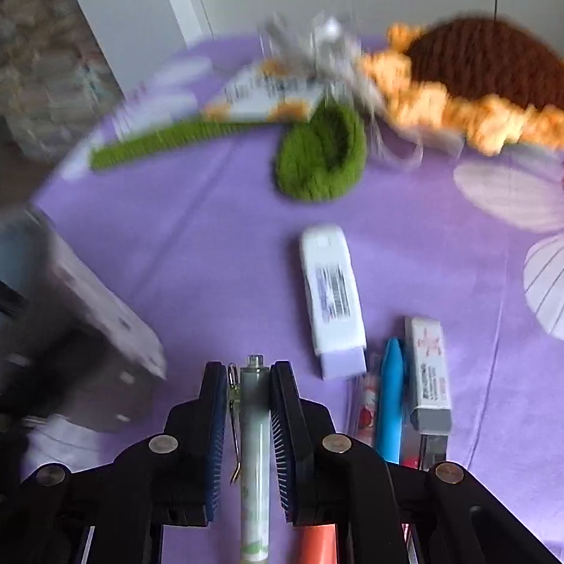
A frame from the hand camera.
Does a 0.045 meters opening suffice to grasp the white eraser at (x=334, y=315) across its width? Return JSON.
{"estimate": true}
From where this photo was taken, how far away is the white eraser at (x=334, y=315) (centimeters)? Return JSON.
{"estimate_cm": 16.5}
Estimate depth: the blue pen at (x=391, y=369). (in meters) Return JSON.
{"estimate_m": 0.145}
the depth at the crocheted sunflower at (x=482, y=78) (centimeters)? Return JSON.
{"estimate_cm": 16.6}
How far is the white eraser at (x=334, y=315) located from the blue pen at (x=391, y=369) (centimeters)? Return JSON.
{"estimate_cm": 3.6}
